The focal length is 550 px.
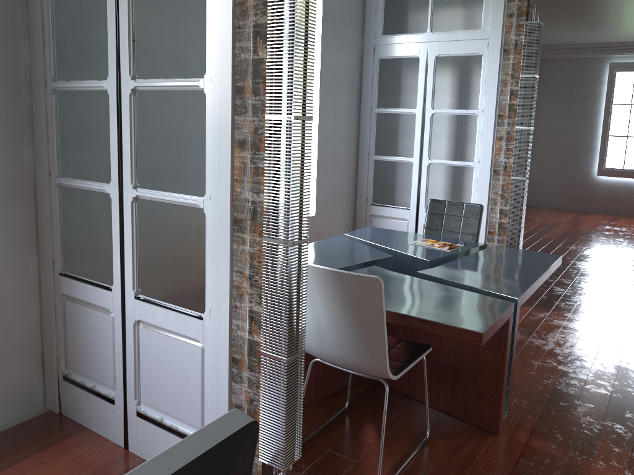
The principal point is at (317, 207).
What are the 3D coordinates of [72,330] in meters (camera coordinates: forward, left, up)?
(2.60, 1.16, -0.59)

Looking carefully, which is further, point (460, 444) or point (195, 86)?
point (460, 444)

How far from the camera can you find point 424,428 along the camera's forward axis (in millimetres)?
2703

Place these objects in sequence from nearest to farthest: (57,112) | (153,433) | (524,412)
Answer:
(153,433)
(57,112)
(524,412)

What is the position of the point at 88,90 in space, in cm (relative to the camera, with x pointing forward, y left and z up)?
(234, 97, 50)

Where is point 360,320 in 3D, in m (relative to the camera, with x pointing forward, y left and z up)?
(2.12, -0.17, -0.44)

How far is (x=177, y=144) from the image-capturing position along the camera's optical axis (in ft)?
6.79

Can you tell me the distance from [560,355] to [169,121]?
2.98m

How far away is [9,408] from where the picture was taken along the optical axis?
2641 mm

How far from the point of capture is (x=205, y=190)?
202 centimetres

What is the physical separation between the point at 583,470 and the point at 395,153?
3.41 m

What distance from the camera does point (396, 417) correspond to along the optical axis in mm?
2791

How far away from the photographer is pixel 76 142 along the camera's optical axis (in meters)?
2.43

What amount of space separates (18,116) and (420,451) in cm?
240

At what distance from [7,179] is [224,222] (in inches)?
48.8

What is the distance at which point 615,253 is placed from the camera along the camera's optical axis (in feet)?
22.0

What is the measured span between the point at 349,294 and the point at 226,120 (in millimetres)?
797

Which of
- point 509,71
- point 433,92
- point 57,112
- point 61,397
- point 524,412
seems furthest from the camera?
point 433,92

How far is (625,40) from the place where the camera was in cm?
920

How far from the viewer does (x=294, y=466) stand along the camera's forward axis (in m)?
2.37

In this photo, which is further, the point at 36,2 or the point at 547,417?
the point at 547,417

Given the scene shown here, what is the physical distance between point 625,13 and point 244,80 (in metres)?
7.13

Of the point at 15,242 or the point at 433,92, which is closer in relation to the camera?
the point at 15,242
